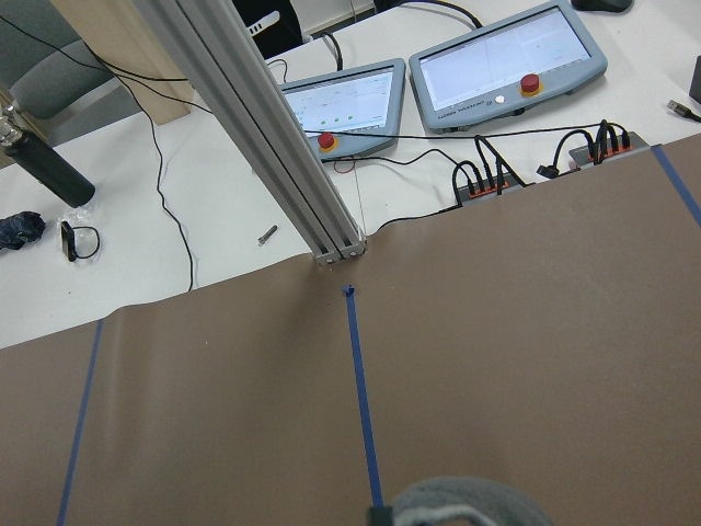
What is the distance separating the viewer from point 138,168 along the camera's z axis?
115.5 centimetres

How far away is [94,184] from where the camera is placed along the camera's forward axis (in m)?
1.181

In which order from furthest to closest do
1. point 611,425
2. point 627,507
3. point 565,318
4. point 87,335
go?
point 87,335, point 565,318, point 611,425, point 627,507

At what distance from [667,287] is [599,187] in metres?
0.147

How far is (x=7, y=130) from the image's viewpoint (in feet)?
3.297

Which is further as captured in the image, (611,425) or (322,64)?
(322,64)

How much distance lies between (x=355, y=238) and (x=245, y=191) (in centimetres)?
41.7

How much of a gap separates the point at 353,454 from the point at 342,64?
0.829m

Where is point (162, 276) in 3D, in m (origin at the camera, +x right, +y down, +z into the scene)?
(-0.350, 0.028, 0.937)

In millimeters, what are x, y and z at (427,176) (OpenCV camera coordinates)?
(127, -141, 846)

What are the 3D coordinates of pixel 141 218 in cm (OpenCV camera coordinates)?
(-43.5, -8.9, 105.0)

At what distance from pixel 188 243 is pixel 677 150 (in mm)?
789

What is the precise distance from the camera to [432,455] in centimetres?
50.8

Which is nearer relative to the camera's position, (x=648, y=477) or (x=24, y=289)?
(x=648, y=477)

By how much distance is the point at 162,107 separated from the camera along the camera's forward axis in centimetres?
118.0

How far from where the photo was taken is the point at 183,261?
0.941 metres

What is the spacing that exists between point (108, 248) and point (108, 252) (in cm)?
1.2

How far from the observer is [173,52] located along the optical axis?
16.62 inches

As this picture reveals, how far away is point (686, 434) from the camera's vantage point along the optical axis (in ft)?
1.456

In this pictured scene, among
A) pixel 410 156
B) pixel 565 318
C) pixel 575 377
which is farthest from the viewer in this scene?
pixel 410 156

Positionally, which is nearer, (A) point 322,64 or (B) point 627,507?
(B) point 627,507

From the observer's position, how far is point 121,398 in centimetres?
68.4

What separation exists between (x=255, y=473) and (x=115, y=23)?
93.7cm
